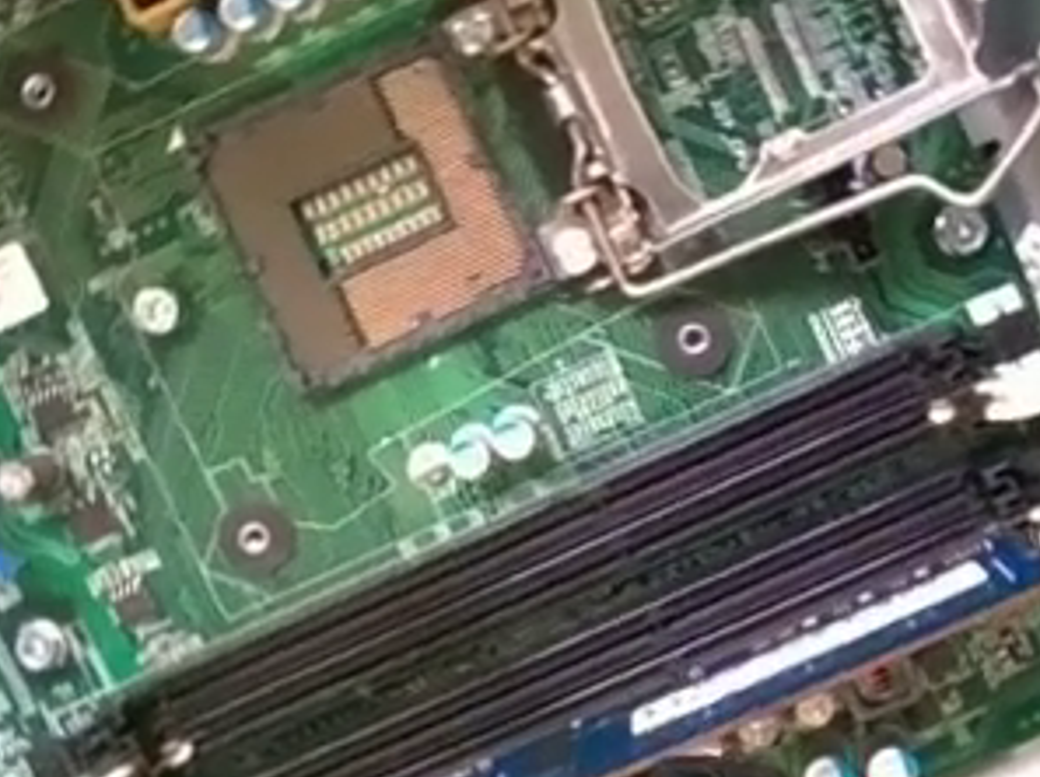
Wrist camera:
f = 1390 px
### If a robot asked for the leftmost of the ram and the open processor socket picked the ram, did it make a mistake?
Yes

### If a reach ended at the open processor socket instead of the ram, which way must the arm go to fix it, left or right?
Right

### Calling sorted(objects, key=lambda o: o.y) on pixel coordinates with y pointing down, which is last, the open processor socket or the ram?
The ram

